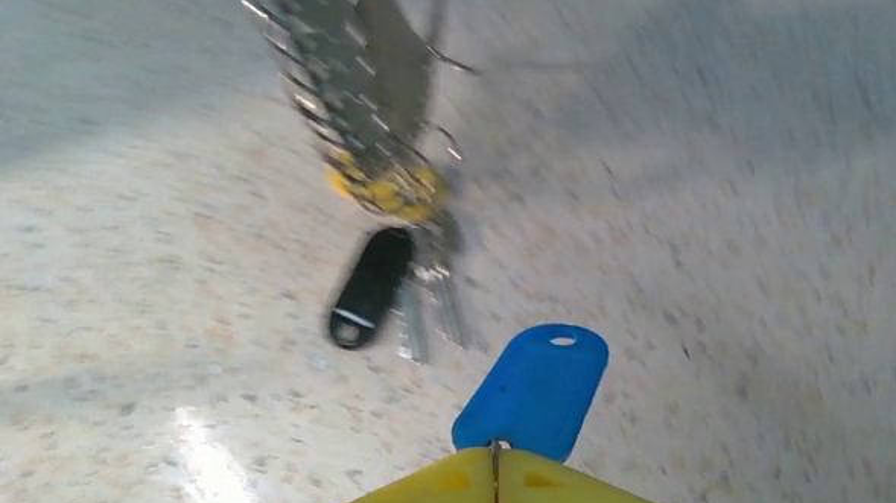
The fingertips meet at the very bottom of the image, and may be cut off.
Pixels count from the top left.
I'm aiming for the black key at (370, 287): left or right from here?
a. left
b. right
a
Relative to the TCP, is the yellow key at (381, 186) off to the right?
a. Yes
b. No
b
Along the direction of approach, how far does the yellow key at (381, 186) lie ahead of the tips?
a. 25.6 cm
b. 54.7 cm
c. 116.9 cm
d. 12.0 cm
d
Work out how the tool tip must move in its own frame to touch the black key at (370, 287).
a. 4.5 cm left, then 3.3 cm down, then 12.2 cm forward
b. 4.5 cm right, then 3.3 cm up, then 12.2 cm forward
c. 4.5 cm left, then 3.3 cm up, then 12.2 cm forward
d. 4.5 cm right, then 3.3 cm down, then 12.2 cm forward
a
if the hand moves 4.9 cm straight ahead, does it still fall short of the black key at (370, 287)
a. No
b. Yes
b
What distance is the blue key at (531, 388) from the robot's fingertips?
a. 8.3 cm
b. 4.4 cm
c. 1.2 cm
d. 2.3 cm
d
